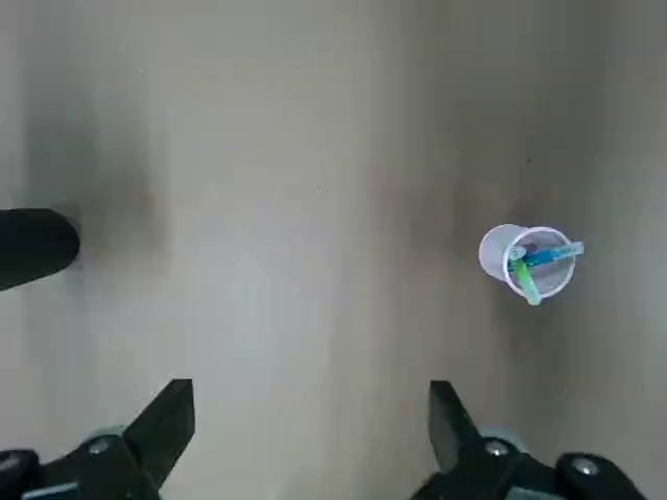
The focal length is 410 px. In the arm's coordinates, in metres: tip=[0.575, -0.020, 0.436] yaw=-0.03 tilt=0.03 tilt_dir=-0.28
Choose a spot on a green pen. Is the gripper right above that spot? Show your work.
Green pen: pixel (527, 284)
Where the gripper would land: (326, 250)
Error right in the image ≈ 0.253 m
Error up in the image ≈ -0.033 m
Image right, in the arm's axes = (cos(yaw), sin(yaw)) = (cos(-0.03), sin(-0.03)) = (1.000, -0.030)
Image up, in the arm's axes = (-sin(yaw), cos(yaw)) = (0.030, 1.000)
Move = error right × image right + error up × image up = 0.253 × (1.000, -0.030) + (-0.033) × (0.030, 1.000) = (0.252, -0.041) m
Target = tip + move = (0.575, -0.020) + (0.252, -0.041) = (0.827, -0.061) m
Distance to move = √(0.252² + (-0.041)²) = 0.255 m
Lined up (within 0.02 m)? 0.255 ≥ 0.02, so no
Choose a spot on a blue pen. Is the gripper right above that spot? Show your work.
Blue pen: pixel (544, 253)
Where the gripper would land: (326, 250)
Error right in the image ≈ 0.275 m
Error up in the image ≈ 0.005 m
Image right, in the arm's axes = (cos(yaw), sin(yaw)) = (cos(-0.03), sin(-0.03)) = (1.000, -0.030)
Image up, in the arm's axes = (-sin(yaw), cos(yaw)) = (0.030, 1.000)
Move = error right × image right + error up × image up = 0.275 × (1.000, -0.030) + 0.005 × (0.030, 1.000) = (0.275, -0.003) m
Target = tip + move = (0.575, -0.020) + (0.275, -0.003) = (0.850, -0.023) m
Distance to move = √(0.275² + (-0.003)²) = 0.275 m
Lined up (within 0.02 m)? 0.275 ≥ 0.02, so no
